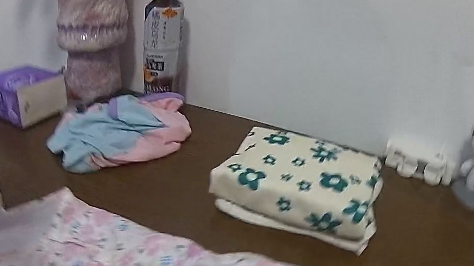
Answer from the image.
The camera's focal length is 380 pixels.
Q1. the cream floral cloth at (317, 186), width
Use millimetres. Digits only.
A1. 156

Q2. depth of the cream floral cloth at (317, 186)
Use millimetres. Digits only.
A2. 377

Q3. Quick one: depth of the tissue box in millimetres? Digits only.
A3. 476

